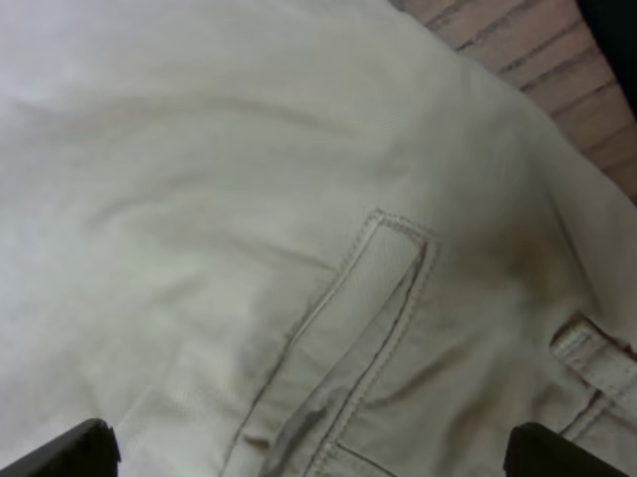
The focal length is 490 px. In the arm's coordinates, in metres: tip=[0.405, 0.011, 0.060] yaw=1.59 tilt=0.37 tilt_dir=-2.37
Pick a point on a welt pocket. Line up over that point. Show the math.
Welt pocket: pixel (360, 331)
Going straight down, the gripper lands at: (363, 346)
Gap right in the picture ≈ -0.001 m
Gap up in the picture ≈ 0.005 m
Picture right, in the arm's axes = (cos(yaw), sin(yaw)) = (cos(1.59), sin(1.59)) = (-0.019, 1.000)
Picture up, in the arm's axes = (-sin(yaw), cos(yaw)) = (-1.000, -0.019)
Move = gap right × picture right + gap up × picture up = -0.001 × (-0.019, 1.000) + 0.005 × (-1.000, -0.019) = (-0.005, -0.001) m
Goal = tip + move = (0.405, 0.011) + (-0.005, -0.001) = (0.400, 0.010) m
Distance to move = √((-0.005)² + (-0.001)²) = 0.005 m
Lined up already (within 0.02 m)? 0.005 < 0.02, so yes
